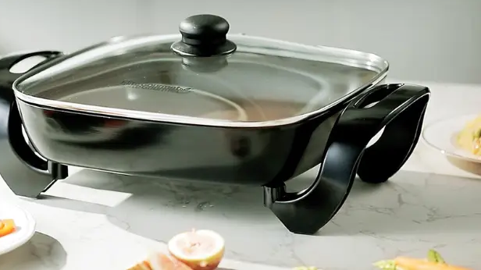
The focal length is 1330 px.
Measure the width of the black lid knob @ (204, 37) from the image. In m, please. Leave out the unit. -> 0.055
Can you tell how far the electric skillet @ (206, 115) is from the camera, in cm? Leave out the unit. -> 116.9
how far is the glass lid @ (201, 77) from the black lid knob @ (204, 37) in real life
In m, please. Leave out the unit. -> 0.062
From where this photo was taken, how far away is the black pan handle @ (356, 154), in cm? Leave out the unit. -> 115.4
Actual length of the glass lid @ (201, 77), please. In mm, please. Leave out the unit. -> 349
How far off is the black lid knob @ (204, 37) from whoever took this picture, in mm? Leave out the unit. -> 1289
